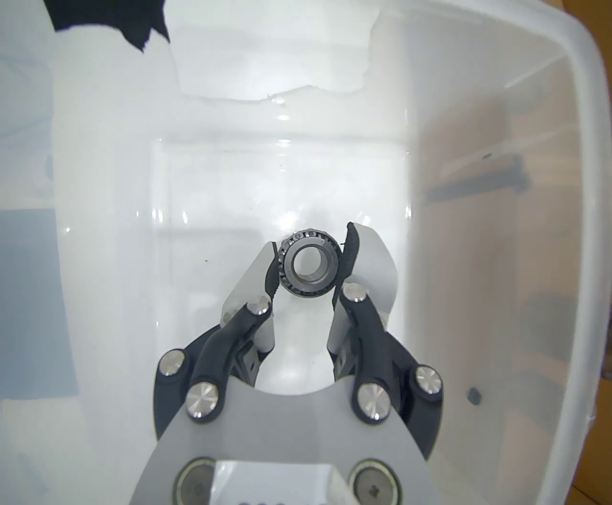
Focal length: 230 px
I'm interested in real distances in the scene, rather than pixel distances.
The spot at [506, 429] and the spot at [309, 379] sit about 11 cm from each other.
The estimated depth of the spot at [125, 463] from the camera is 14 cm.
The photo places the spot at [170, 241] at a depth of 14 cm.
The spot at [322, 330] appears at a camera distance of 15 cm.
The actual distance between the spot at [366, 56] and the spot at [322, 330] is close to 19 cm.
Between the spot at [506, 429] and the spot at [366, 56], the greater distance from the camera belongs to the spot at [366, 56].
